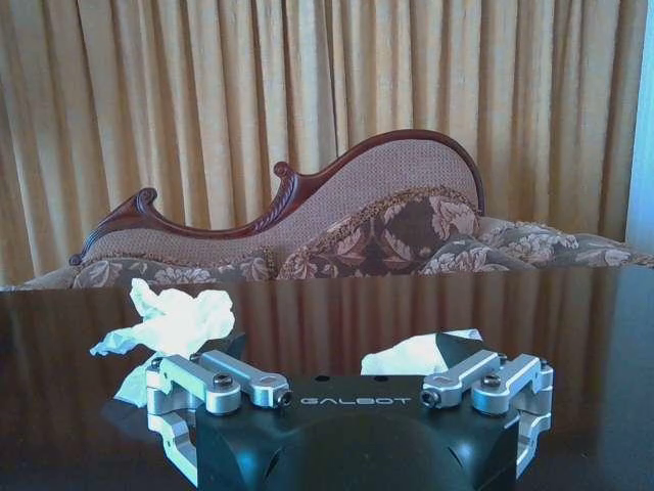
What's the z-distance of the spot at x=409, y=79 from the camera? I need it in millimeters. Close to 2037mm.
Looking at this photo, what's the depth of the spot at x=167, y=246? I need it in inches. 61.8in or so.
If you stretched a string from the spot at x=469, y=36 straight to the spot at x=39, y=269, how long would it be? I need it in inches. approx 101.4in
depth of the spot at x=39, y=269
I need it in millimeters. Around 2140mm.
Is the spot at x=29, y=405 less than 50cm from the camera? Yes.
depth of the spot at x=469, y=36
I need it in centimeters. About 200.9cm from the camera.
